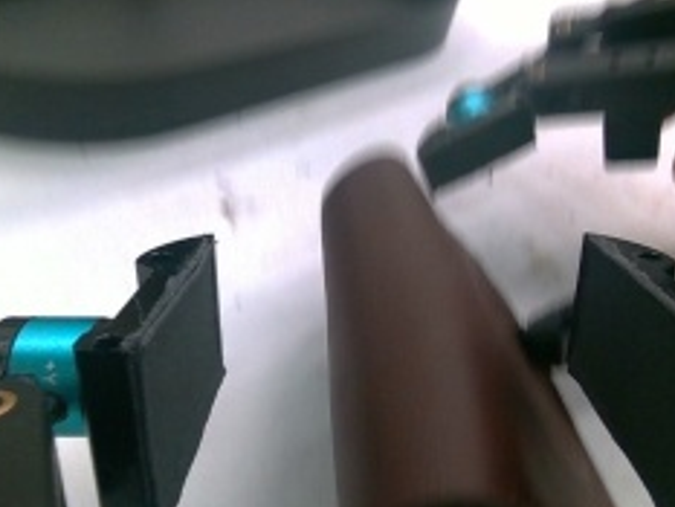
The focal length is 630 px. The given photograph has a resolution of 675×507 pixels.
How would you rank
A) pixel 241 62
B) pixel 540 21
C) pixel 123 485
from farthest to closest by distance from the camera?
pixel 540 21 > pixel 241 62 > pixel 123 485

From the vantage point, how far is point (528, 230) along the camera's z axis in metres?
0.249

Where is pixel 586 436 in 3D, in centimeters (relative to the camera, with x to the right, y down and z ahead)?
(7.3, 5.3, 18.1)

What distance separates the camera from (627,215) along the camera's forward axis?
0.271 metres

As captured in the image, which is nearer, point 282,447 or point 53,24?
point 282,447

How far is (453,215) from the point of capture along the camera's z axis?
0.246 metres

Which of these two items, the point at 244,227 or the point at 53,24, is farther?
the point at 53,24

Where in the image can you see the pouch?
[453, 407]

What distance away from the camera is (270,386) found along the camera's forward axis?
0.569 ft

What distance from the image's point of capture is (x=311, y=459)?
160 mm

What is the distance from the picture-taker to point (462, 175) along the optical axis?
0.214 meters

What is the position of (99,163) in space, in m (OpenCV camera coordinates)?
(-0.086, -0.032, 0.228)

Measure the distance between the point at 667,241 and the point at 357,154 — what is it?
13.5cm

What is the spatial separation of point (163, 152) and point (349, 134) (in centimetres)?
7.9

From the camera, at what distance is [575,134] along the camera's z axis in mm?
315

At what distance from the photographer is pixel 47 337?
0.261 ft

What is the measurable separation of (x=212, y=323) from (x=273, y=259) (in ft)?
0.349

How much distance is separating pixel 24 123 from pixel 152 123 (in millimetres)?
43
